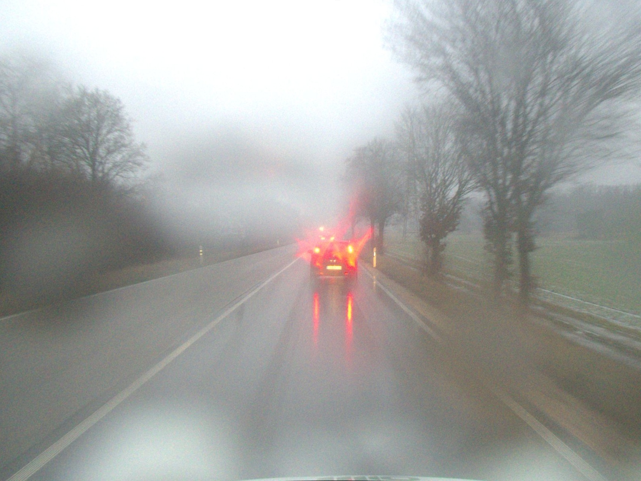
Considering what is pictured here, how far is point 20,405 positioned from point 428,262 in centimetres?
3090

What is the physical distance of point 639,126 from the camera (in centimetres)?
2039

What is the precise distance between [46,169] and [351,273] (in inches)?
626

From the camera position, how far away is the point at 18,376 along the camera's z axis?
7046 millimetres

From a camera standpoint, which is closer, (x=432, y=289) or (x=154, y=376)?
(x=154, y=376)

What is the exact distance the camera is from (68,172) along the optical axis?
31358 mm

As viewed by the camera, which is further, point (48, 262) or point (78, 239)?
point (78, 239)

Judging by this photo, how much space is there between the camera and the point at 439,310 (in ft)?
46.2

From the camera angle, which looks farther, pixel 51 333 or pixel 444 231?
pixel 444 231

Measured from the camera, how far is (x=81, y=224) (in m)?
27.1

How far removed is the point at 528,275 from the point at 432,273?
14.8 meters

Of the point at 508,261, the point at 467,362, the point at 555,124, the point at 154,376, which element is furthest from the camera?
the point at 508,261

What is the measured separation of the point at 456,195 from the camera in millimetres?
34158

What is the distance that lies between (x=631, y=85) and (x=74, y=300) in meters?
14.5

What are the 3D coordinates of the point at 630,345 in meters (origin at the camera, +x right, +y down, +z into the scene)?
(9.87, 3.19, 20.42)

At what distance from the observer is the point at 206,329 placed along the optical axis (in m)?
10.9

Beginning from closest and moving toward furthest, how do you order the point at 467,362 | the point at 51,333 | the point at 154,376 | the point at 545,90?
the point at 154,376 → the point at 467,362 → the point at 51,333 → the point at 545,90

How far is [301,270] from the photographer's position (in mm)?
21355

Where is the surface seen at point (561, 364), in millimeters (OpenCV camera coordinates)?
(2934, 1441, 7822)

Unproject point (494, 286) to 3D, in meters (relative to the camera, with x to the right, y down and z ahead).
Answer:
(6.17, 1.55, 22.74)

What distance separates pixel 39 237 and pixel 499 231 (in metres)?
16.3

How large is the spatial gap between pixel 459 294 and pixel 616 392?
13010 mm

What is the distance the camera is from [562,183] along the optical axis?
2013 centimetres
